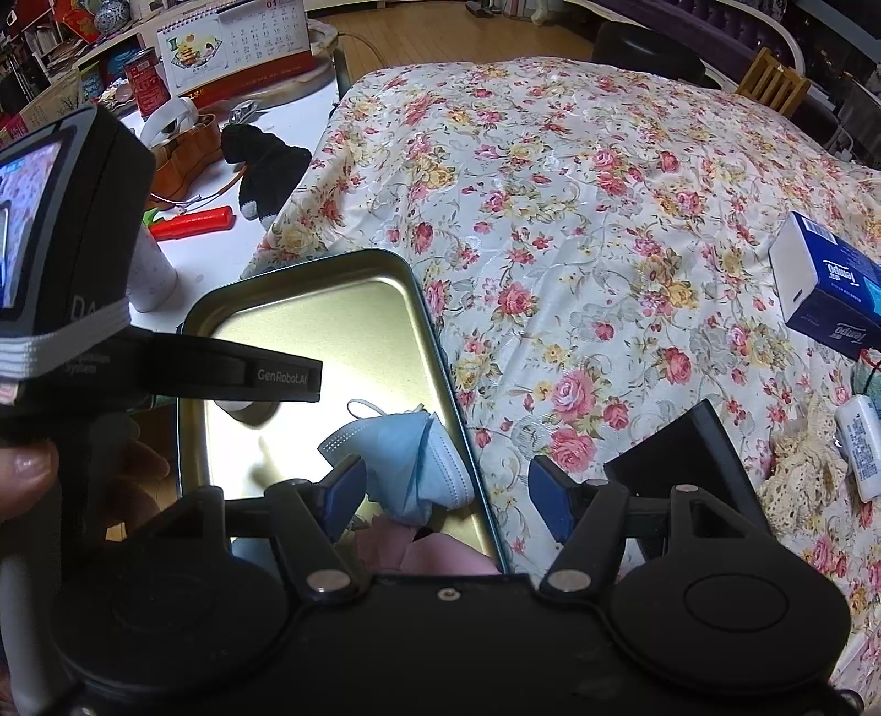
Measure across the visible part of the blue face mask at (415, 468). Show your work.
True size ≈ 8.0 cm
Edges: (359, 418), (458, 507)
Size in the image = √((458 - 359)² + (507 - 418)²) = 133 px
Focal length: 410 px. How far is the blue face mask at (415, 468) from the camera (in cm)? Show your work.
Distance = focal length × true size / size in the image = 410 × 8.0 / 133 = 24.7 cm
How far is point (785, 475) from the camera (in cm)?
16.3
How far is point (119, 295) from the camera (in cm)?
7.8
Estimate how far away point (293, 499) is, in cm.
8.2
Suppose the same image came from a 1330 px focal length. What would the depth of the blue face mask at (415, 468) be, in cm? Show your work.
Distance = focal length × true size / size in the image = 1330 × 8.0 / 133 = 80.0 cm
